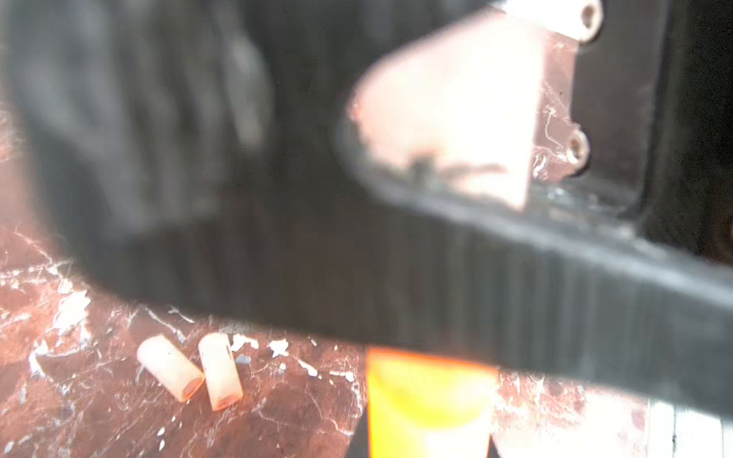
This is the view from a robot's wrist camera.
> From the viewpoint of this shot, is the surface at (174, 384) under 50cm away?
yes
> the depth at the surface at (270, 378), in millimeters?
239mm
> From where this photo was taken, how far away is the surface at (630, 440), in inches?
8.5in
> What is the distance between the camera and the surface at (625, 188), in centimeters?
5.4cm
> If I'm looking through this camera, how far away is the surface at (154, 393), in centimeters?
23.6cm
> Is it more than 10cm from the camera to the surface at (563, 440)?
yes
